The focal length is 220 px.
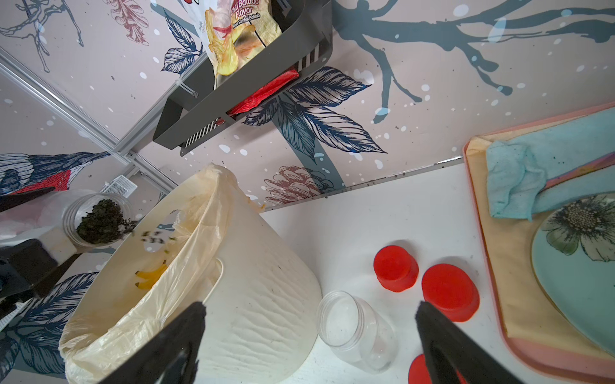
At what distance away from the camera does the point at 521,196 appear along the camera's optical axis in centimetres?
32.7

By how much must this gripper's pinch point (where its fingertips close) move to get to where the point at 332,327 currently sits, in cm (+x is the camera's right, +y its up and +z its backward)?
(2.8, -10.7, -16.9)

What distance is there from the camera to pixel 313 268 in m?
0.496

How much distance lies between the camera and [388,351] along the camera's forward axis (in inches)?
11.69

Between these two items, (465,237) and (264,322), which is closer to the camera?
(264,322)

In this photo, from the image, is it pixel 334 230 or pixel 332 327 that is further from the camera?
pixel 334 230

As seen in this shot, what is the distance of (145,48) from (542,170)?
2.640ft

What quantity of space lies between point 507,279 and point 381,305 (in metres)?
0.178

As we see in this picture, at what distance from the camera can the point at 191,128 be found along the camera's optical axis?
15.60 inches

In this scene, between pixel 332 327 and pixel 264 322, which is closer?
pixel 332 327

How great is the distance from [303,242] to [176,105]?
1.423 feet

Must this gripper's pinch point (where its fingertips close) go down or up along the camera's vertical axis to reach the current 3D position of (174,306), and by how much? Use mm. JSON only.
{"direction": "down", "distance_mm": 59}

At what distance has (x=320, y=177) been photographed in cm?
64.4

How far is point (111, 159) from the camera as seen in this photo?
2.385 ft

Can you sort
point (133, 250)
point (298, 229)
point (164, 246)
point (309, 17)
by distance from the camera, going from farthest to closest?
point (298, 229) → point (164, 246) → point (133, 250) → point (309, 17)

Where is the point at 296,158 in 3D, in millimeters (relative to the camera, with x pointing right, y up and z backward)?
(-35, 84, -617)

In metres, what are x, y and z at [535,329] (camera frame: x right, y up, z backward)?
(0.260, -0.149, -0.246)

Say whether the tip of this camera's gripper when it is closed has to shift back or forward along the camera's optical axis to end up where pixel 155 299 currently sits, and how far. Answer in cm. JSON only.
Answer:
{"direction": "forward", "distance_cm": 11.1}

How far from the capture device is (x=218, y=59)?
0.364 m

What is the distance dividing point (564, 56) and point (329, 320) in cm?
50.6

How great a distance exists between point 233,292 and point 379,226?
1.055 ft

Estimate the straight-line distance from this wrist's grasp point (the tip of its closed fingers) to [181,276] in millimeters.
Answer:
179

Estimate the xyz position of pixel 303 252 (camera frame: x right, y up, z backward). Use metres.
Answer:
(-0.012, -0.148, -0.542)

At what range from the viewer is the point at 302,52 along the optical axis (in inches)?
10.40

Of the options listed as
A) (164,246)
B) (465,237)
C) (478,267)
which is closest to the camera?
(478,267)

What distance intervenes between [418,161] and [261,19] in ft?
1.414

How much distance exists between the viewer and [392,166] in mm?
553
